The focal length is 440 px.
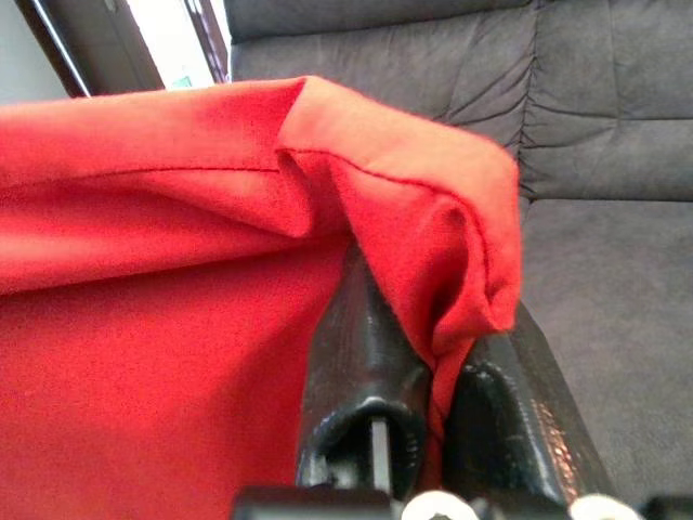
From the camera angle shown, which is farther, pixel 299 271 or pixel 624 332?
pixel 624 332

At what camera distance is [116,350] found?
3.66 inches

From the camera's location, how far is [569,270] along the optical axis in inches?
23.77

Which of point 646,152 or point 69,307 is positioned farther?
point 646,152

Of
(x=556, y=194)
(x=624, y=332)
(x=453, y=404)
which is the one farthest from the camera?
(x=556, y=194)

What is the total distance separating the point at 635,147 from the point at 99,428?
84.1 cm

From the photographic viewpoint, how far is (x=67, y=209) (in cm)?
7.9

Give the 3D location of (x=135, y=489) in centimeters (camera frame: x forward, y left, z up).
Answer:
(9.8, 4.7, -5.3)

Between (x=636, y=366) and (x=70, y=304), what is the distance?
538mm

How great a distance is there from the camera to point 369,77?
0.87 m

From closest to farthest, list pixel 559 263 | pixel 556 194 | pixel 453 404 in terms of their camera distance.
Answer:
pixel 453 404 < pixel 559 263 < pixel 556 194

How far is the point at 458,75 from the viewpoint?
0.81 meters

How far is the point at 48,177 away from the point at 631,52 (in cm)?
84.6

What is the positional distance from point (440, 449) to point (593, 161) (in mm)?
826

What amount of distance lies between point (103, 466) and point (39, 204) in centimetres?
6.1

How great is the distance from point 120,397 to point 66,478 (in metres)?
0.03

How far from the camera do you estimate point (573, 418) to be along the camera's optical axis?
0.06 meters

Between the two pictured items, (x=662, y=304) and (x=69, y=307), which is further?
(x=662, y=304)

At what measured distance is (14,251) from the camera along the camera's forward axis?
3.09 inches

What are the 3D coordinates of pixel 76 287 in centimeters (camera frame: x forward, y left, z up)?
(9.2, 5.7, -0.7)

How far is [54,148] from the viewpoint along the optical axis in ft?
0.24

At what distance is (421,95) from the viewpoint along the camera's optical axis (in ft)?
2.77

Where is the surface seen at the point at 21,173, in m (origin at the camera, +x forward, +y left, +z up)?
(0.074, 0.055, 0.013)
